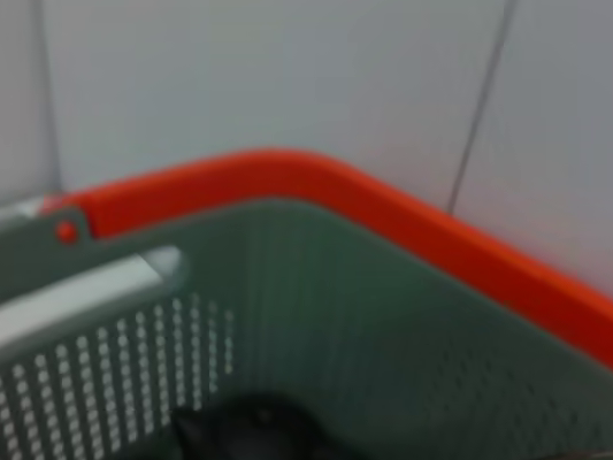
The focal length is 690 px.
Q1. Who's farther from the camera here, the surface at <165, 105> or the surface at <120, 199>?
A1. the surface at <165, 105>

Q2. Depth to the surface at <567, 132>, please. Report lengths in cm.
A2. 30.0 cm

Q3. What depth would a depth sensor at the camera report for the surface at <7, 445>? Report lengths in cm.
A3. 31.8 cm

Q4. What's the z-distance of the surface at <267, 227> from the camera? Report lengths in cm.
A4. 34.8 cm

